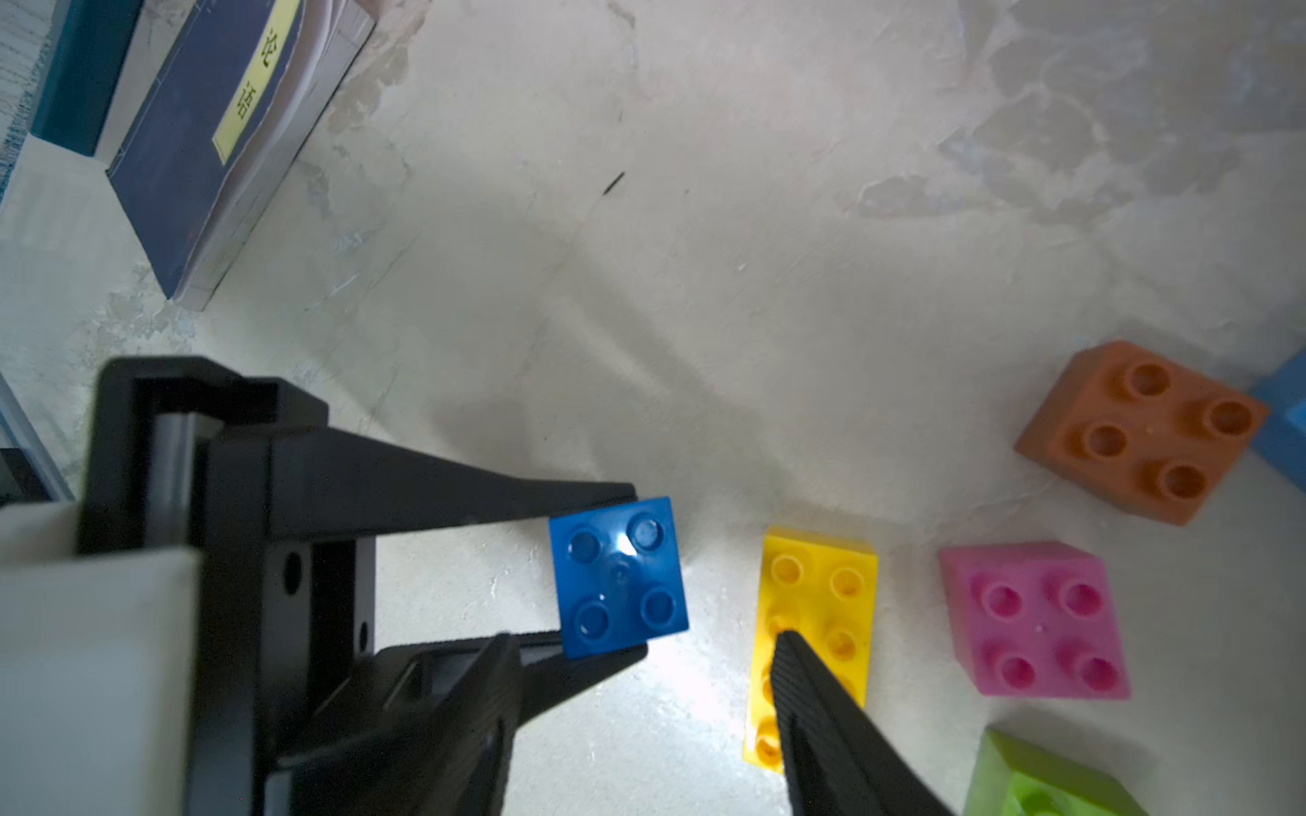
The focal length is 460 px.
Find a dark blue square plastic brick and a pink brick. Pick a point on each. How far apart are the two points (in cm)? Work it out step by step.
Dark blue square plastic brick: pixel (614, 545), depth ≈ 11.8 cm
Pink brick: pixel (1031, 610), depth ≈ 11.8 cm
Offset in the image plane ≈ 10.9 cm
Depth offset = 11.8 - 11.8 = 0.0 cm
Total distance = sqrt(offset in the image plane^2 + depth offset^2) = sqrt(10.9^2 + 0.0^2) = 10.9 cm
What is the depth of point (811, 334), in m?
0.16
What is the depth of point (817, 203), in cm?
16.0
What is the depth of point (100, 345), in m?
0.30
